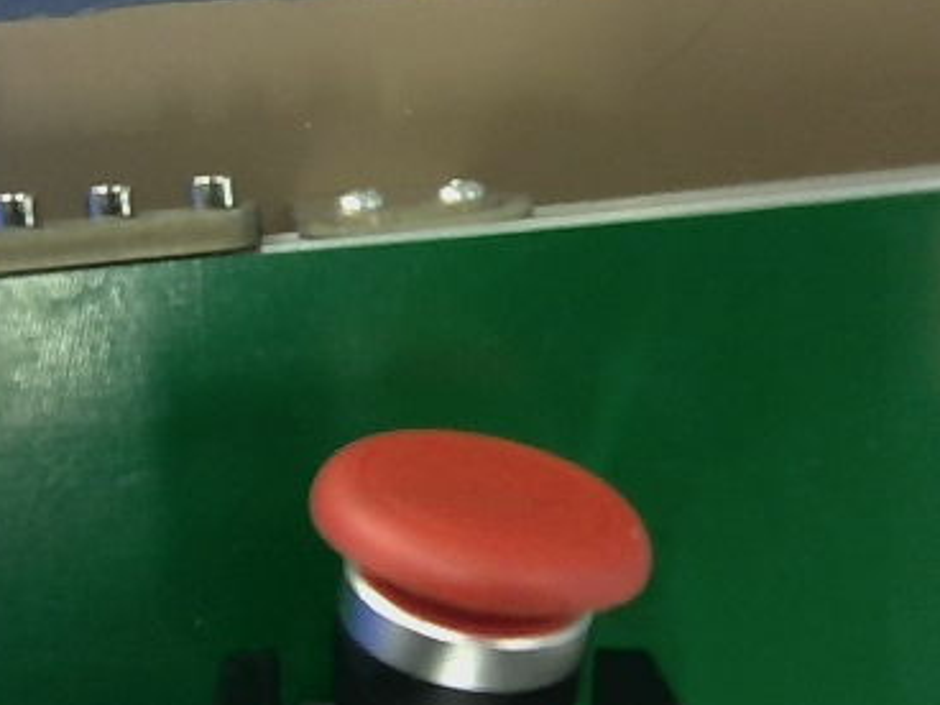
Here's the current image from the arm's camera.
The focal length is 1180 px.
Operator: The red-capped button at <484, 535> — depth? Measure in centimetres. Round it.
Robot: 14 centimetres
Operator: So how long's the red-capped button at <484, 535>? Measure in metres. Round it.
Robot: 0.04 metres
